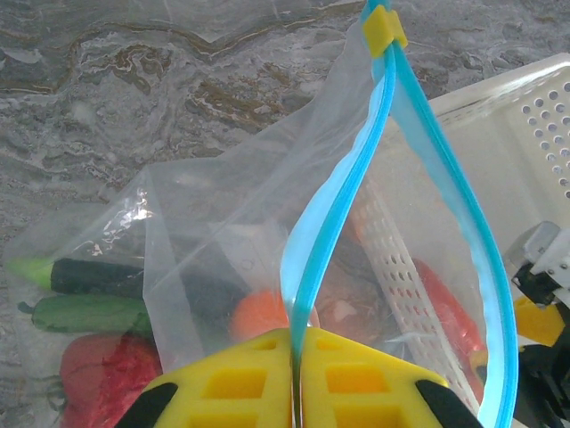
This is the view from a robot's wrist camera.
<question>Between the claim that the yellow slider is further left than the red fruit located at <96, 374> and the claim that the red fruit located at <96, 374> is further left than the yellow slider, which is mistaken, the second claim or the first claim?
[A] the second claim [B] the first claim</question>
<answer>B</answer>
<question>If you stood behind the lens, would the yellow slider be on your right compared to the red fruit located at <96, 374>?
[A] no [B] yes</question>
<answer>B</answer>
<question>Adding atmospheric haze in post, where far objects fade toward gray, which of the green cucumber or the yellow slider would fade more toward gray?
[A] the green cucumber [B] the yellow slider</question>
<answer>A</answer>
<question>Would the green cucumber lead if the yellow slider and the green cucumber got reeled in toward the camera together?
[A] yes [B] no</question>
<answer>B</answer>
